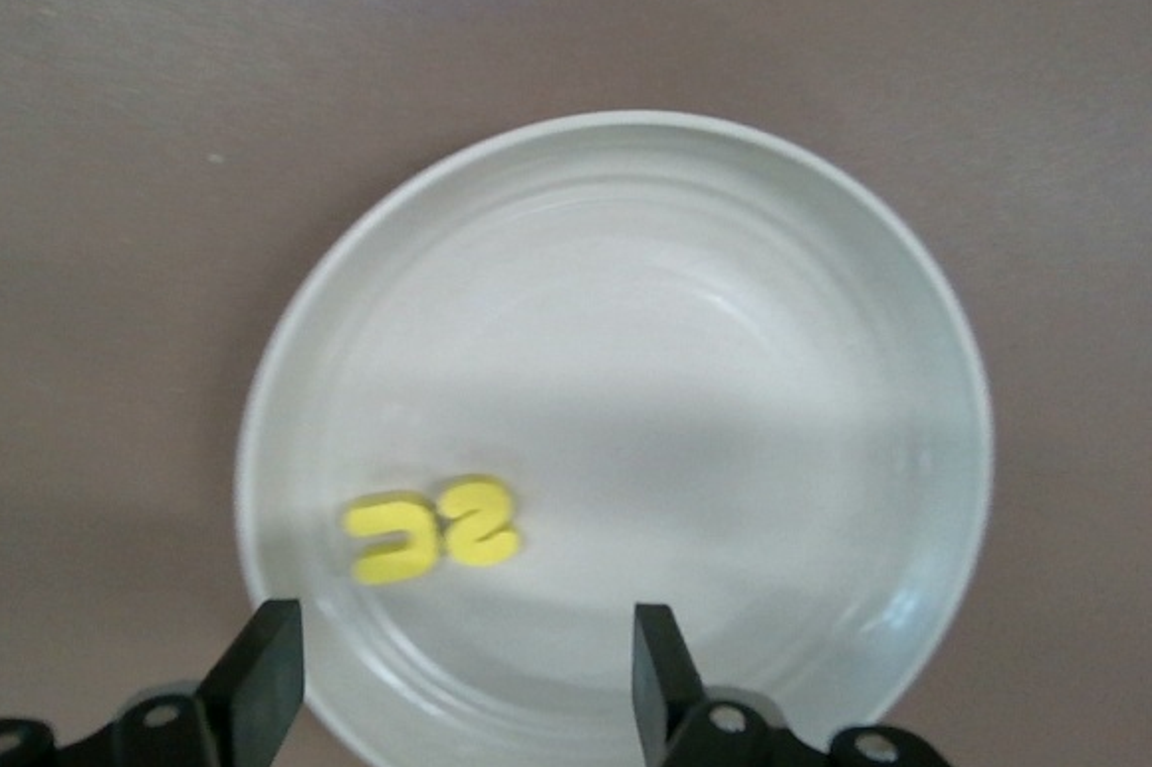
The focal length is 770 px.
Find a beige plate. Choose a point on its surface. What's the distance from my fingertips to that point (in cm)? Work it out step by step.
Where the fingertips would meet: pixel (472, 637), depth: about 16.4 cm
Beige plate: pixel (714, 373), depth: about 21.8 cm
Ahead = object depth - fingertip depth = 21.8 - 16.4 = 5.4 cm
Right of the fingertips: about 6.5 cm
Down from the fingertips: about -5.5 cm
Total distance = sqrt(ahead^2 + right^2 + down^2) = sqrt(5.4^2 + 6.5^2 + (-5.5)^2) = 10.1 cm
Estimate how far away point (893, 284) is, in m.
0.202
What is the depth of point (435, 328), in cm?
20.8
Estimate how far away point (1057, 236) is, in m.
0.225
